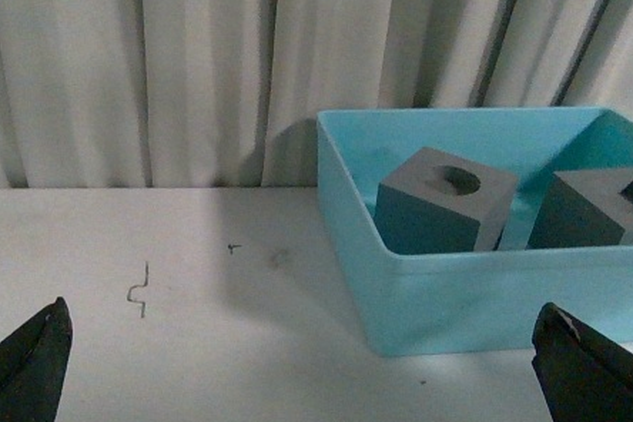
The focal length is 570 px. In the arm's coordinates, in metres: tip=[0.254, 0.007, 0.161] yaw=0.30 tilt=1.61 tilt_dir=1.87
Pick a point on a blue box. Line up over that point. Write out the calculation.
Blue box: at (468, 295)
Where the gripper would land: below the picture
Error right in the picture: about 0.155 m
Error up in the picture: about 0.231 m
Picture right, in the arm's axes = (cos(yaw), sin(yaw)) = (cos(0.30), sin(0.30)) = (0.955, 0.296)
Picture up, in the arm's axes = (-sin(yaw), cos(yaw)) = (-0.296, 0.955)
Move = error right * picture right + error up * picture up = 0.155 * (0.955, 0.296) + 0.231 * (-0.296, 0.955) = (0.080, 0.266) m
Goal = tip + move = (0.254, 0.007) + (0.080, 0.266) = (0.334, 0.273) m
Length of the move = sqrt(0.080^2 + 0.266^2) = 0.278 m
Lined up before the move (within 0.02 m)? 0.278 >= 0.02, so no
